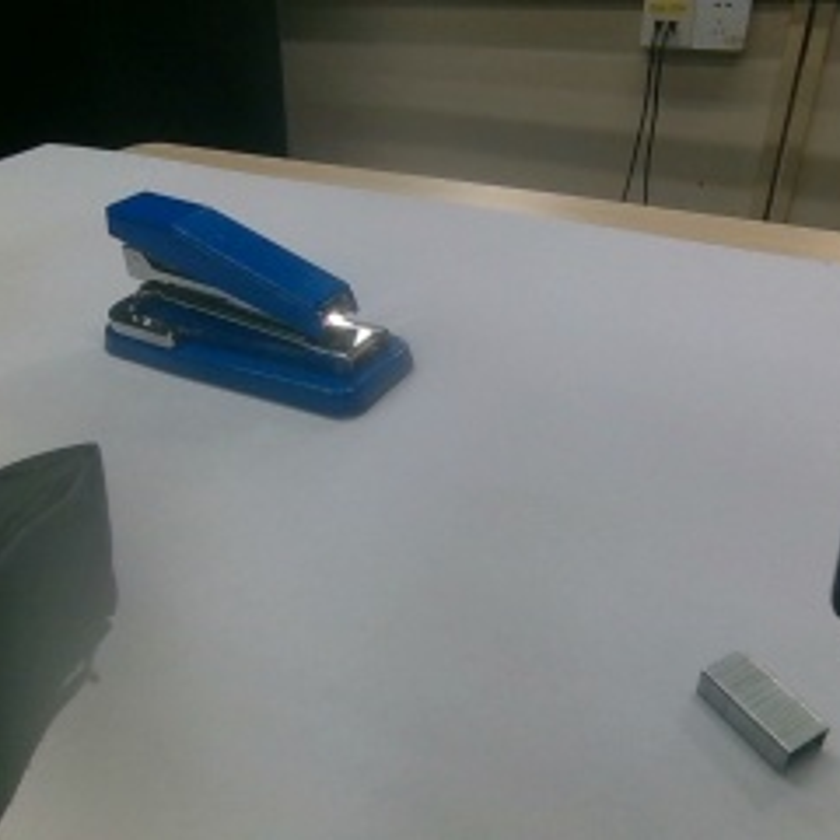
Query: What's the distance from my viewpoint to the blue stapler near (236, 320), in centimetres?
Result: 29.9cm.
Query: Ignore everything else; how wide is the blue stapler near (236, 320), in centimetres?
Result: 5.7cm.
